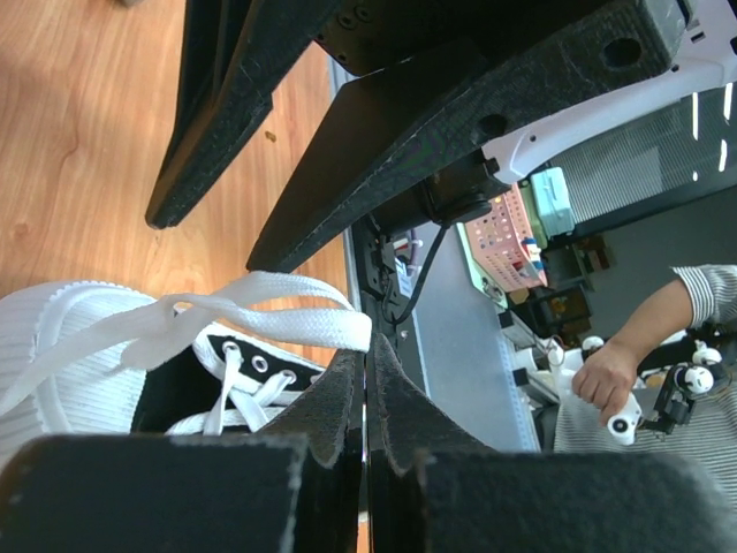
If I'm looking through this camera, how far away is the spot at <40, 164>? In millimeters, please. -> 228
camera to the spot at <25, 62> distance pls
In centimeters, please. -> 24.0
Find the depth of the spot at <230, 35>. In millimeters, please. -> 120
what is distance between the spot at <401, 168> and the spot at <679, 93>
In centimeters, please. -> 34.8
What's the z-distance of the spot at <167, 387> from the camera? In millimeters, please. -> 197
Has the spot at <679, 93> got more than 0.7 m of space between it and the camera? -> no
